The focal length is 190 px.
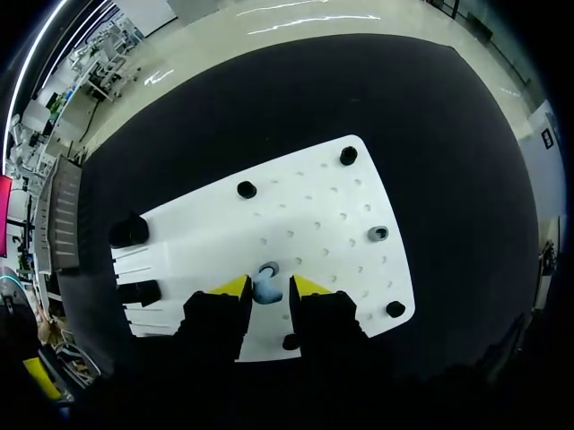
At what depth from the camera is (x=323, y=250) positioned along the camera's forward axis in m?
0.129

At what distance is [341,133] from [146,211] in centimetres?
20.8

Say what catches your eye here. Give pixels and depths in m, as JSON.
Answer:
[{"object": "grey socket", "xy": [378, 233], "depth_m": 0.119}, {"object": "light blue earbud", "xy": [267, 290], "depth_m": 0.100}, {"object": "board", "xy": [314, 216], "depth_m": 0.134}]

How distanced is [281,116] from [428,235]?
0.166 metres

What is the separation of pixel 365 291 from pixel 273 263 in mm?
71

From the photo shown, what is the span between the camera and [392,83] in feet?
0.480

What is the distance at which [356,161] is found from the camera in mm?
135

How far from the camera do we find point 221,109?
0.176 metres

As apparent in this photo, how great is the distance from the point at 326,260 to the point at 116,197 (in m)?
0.266

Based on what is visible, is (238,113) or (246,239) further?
(238,113)

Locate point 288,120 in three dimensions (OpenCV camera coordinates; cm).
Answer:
(1.1, -8.0, 15.8)

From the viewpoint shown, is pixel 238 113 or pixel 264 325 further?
pixel 238 113

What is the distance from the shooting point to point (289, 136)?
15.4 centimetres

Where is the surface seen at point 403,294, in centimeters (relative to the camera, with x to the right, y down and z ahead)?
(9.7, 6.5, 11.1)

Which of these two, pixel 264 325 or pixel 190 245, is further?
pixel 190 245

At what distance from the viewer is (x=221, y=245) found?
0.470 feet

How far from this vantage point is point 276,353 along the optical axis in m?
0.119

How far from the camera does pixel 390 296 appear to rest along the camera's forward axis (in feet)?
0.369
